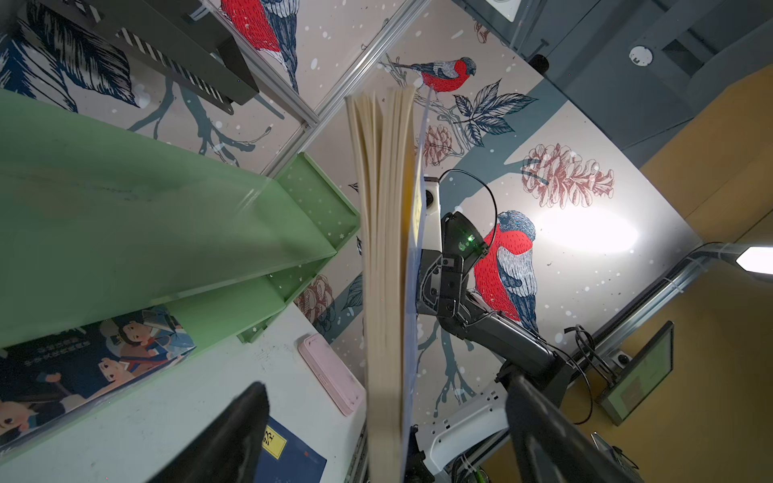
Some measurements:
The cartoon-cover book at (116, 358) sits 296 millimeters from the gripper's fingertips.
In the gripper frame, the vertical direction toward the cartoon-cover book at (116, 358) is down.
